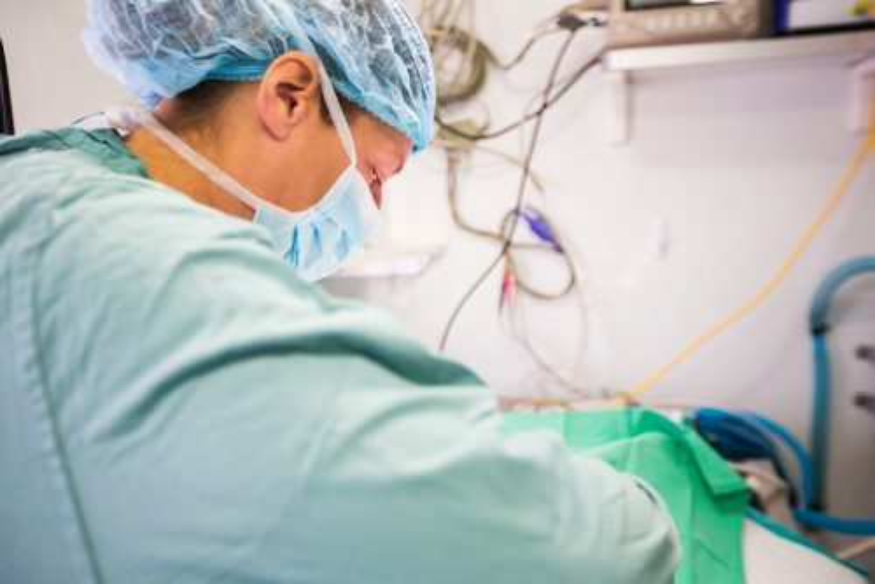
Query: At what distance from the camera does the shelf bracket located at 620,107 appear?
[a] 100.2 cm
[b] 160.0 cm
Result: [a] 100.2 cm
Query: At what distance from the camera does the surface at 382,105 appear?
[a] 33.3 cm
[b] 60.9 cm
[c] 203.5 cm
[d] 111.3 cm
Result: [b] 60.9 cm
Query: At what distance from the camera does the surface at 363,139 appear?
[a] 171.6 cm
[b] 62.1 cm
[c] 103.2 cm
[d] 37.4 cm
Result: [b] 62.1 cm
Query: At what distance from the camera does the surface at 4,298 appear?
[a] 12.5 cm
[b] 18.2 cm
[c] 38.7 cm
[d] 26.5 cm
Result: [c] 38.7 cm
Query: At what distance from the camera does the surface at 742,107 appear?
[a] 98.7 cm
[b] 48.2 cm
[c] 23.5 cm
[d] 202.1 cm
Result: [a] 98.7 cm
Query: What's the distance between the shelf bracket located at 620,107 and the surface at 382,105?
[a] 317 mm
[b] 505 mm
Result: [b] 505 mm
